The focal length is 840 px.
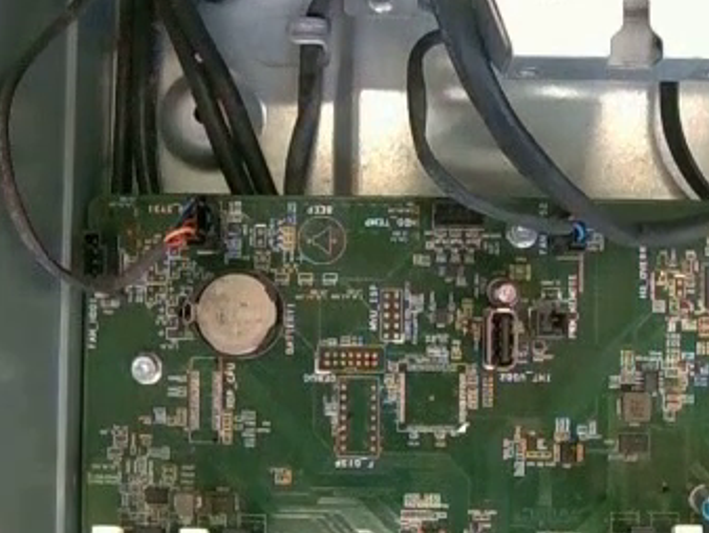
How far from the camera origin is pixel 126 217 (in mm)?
217

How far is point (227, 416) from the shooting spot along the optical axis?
0.211 metres

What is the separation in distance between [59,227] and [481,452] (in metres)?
0.117

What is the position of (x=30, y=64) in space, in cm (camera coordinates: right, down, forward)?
(-6.9, -4.3, 18.5)

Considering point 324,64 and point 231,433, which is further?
point 324,64

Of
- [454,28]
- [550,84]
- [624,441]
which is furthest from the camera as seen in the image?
[550,84]

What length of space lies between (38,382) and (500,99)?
0.125 m

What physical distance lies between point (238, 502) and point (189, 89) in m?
0.112

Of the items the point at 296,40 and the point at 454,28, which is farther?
the point at 296,40

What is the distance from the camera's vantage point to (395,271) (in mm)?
210

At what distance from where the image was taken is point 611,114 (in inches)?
8.75

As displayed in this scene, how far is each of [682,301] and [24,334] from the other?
0.516 feet

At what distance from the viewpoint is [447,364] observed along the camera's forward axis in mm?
208

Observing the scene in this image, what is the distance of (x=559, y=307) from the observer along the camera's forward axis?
204 millimetres

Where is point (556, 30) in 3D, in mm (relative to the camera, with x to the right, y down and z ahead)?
(32, -37, 129)

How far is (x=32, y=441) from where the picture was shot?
0.194 meters

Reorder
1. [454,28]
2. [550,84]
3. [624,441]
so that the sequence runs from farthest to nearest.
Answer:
[550,84] > [624,441] > [454,28]

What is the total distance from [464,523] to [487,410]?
2.9cm

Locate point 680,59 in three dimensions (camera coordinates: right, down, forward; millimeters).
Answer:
(51, -32, 128)

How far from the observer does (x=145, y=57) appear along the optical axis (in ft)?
0.767

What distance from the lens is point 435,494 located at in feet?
0.674

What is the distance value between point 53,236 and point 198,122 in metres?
0.052

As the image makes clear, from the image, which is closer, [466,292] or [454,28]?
[454,28]
